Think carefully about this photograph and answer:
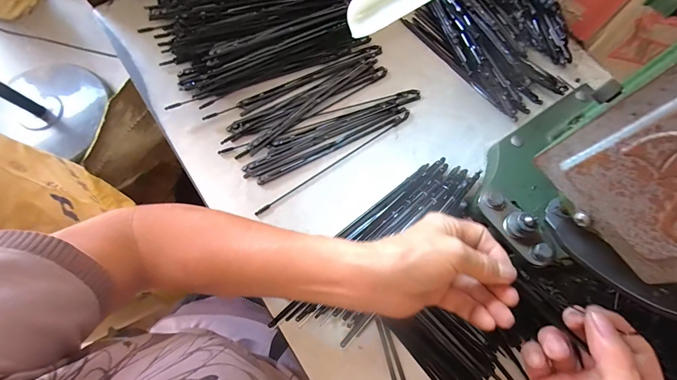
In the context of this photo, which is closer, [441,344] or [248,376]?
[248,376]

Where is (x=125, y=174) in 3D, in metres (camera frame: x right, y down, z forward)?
(-0.311, -0.023, 0.471)

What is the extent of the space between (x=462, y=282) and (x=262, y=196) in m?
0.21

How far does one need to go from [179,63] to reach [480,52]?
35.1cm

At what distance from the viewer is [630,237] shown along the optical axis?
165 millimetres

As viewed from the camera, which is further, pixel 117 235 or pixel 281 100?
pixel 281 100

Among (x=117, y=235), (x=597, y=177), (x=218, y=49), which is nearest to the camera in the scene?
(x=597, y=177)

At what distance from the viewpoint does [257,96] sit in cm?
36.9

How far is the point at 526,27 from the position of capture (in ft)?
1.33

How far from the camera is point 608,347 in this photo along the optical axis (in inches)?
7.73

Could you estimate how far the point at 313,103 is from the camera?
0.37 m

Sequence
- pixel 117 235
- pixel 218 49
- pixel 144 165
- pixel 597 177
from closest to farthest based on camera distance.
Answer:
pixel 597 177 → pixel 117 235 → pixel 218 49 → pixel 144 165

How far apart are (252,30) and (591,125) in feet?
1.12

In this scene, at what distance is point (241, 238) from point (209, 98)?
0.630ft

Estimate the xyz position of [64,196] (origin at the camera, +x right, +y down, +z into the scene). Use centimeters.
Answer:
(-44.5, 1.1, 52.5)

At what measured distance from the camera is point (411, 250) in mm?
212

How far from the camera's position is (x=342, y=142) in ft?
1.18

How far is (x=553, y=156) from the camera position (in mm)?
184

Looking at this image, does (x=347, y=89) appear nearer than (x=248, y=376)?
No

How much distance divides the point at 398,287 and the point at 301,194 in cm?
16.0

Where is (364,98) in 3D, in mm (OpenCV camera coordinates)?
(31, -108, 380)

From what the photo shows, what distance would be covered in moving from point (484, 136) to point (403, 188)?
0.12 metres

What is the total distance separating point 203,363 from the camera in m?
0.21
